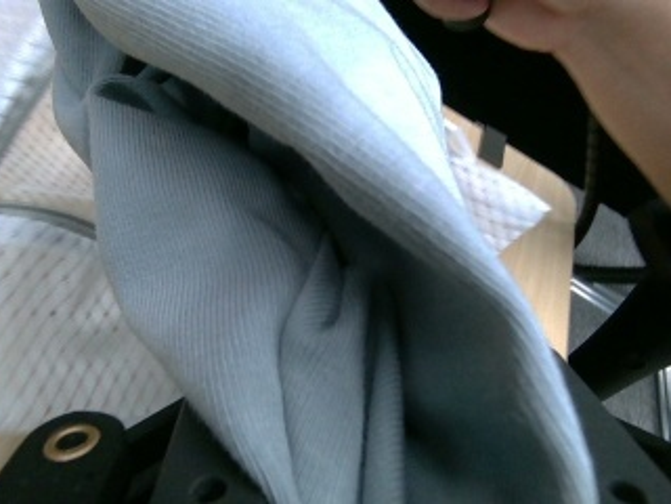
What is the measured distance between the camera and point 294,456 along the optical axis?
0.201 ft

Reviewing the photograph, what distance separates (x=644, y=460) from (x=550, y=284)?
28.1 centimetres

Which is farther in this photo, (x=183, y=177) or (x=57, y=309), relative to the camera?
(x=57, y=309)

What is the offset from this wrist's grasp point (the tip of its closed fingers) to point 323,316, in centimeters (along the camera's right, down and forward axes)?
(-0.6, 0.3, -3.8)

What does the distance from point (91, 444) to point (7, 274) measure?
0.159m

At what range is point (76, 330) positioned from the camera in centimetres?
18.0

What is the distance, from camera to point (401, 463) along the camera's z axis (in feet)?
0.224

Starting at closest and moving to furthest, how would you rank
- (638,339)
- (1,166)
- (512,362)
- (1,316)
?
(512,362) < (1,316) < (1,166) < (638,339)

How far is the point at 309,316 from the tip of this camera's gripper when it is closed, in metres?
0.041

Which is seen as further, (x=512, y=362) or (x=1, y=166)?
(x=1, y=166)

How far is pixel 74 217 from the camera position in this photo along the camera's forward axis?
0.200 metres

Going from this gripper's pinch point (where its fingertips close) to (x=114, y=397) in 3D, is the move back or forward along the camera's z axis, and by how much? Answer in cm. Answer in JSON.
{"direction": "forward", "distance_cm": 6.2}

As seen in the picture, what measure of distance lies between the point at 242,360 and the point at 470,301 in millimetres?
33

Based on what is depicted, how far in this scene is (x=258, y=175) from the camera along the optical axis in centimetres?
8.1

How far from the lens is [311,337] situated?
7.2cm

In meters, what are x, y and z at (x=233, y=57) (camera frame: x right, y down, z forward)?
(-0.013, -0.025, 0.058)

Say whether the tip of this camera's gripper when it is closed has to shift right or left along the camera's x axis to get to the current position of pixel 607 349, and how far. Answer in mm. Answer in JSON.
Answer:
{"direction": "right", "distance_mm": 249}

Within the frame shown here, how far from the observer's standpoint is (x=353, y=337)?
0.245 ft

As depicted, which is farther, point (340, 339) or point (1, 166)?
point (1, 166)

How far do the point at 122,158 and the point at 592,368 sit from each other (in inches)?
19.30

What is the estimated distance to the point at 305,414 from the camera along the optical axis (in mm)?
65

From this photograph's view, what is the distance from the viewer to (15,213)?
0.634 feet

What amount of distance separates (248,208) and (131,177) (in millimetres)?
20

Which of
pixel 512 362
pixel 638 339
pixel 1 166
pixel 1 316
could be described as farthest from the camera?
pixel 638 339

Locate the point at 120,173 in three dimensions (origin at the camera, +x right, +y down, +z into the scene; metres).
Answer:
(-0.036, -0.013, 0.073)

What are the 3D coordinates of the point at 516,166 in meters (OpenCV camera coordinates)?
(0.148, -0.070, 0.381)

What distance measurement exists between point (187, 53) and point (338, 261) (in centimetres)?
4.2
